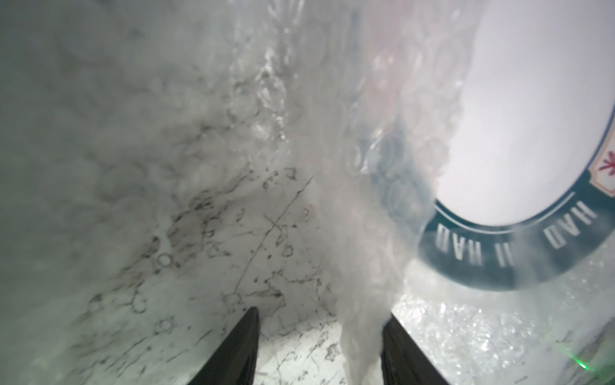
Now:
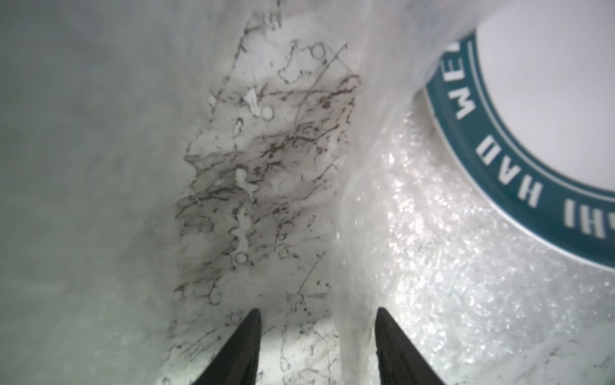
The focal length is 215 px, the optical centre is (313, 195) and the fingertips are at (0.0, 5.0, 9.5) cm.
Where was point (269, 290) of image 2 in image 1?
[201, 292]
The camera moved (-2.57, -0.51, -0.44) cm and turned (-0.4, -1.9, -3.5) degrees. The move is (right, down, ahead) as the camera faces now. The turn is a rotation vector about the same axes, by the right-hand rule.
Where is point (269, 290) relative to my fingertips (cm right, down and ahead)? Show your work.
Same point in image 1: (201, 292)
Lens distortion: small
Corrected for the turn = (201, 292) rotated by (0.4, 1.9, 3.5) degrees = (205, 282)
Shift in x = 205 − 269 = -64 px
Pixels from centre = 205 − 313 = -108 px
Depth = (focal length × move right − pixels from centre × move ahead) / shift = (215 × (-2.57) − (-108) × (-0.44)) / (-64) = (-552.55 − 47.52) / (-64) = -600.07 / (-64) = 9.4 cm
Right of the camera ≈ -1.9 cm
Down from the camera ≈ 3.9 cm
From the fingertips = (right, down, depth) − fingertips = (-1.9, 3.9, 9.4) − (0.0, 5.0, 9.5) = (-1.9, -1.1, -0.1) cm
Would the fingertips close on that exact spot? maybe
